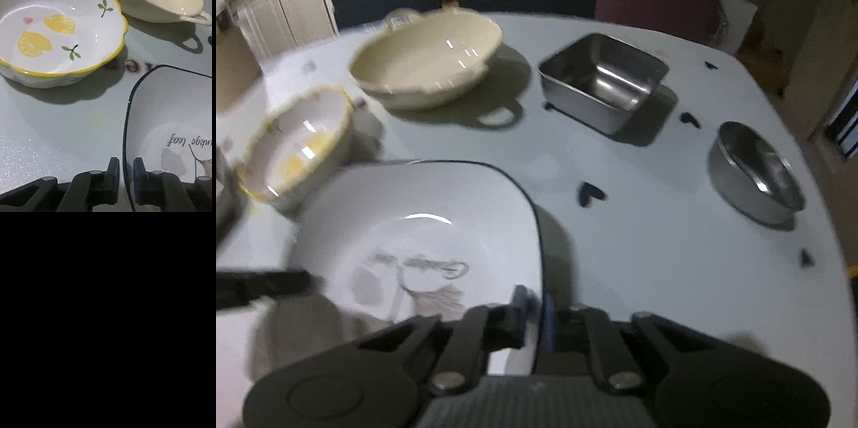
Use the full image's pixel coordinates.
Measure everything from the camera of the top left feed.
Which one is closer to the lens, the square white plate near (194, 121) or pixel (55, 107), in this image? Pixel (55, 107) is nearer.
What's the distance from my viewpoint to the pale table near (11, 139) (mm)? Estimated at 163 mm.
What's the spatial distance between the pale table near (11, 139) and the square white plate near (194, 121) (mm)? approx 182 mm
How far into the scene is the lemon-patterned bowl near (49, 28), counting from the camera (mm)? Estimated at 213 mm.
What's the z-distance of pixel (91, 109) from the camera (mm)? That's 200 mm.
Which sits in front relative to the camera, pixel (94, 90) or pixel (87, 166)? Looks like pixel (87, 166).
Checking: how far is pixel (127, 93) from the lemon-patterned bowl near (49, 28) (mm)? Looks like 107 mm.
